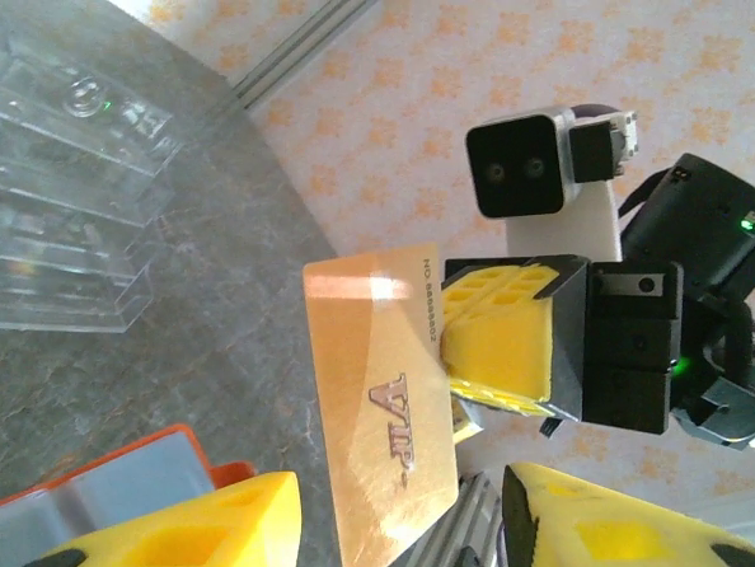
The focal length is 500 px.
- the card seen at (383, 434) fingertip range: 0.041 m
